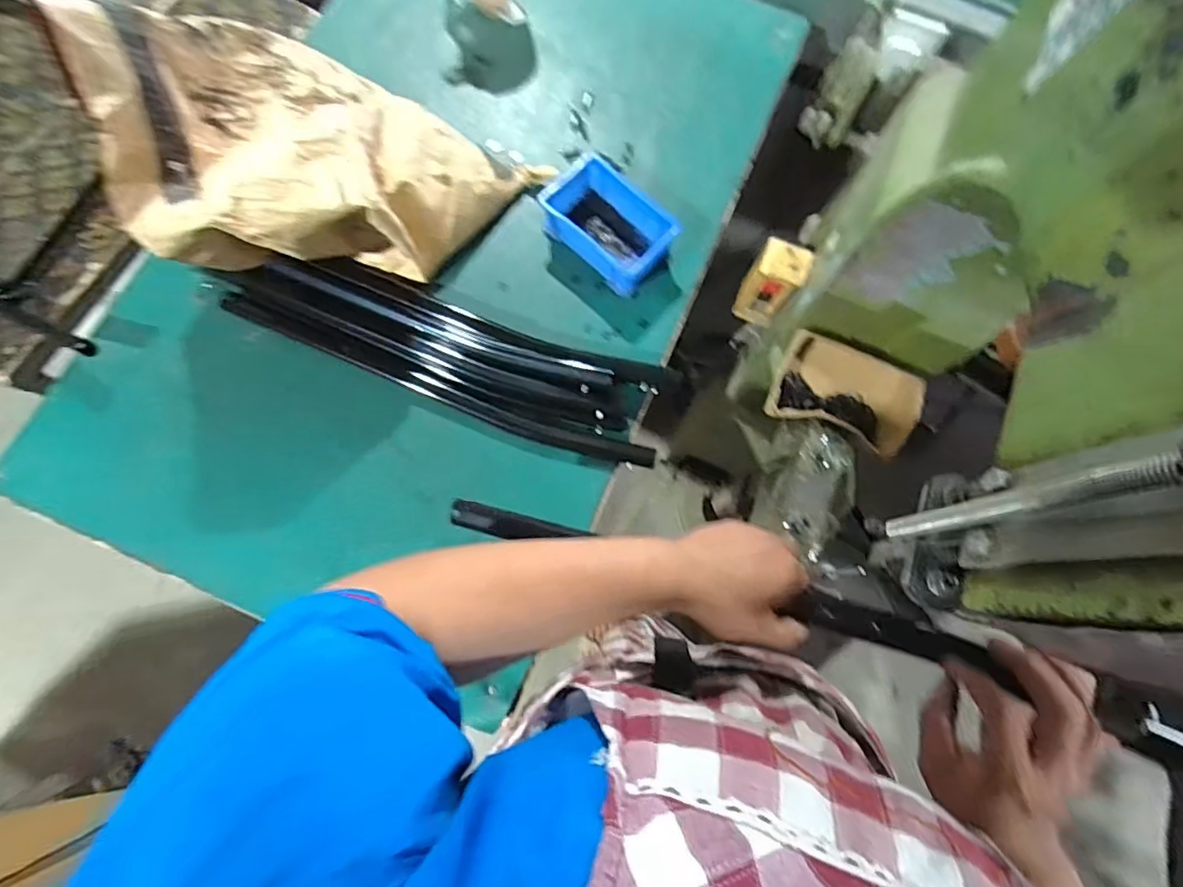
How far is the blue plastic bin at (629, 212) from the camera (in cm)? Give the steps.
Edge pixels: (554, 180), (657, 268)
Physical size ≈ 16.4 cm
Size in the image = √((657 - 554)² + (268 - 180)²) = 135 px
Focal length ≈ 580 px
Distance from the camera = focal length × physical size / size in the image = 580 × 16.4 / 135 = 70.5 cm
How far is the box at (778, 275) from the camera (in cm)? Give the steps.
Edge pixels: (796, 244), (748, 323)
Physical size ≈ 11.0 cm
Size in the image = √((796 - 748)² + (323 - 244)²) = 92 px
Distance from the camera = focal length × physical size / size in the image = 580 × 11.0 / 92 = 69.3 cm
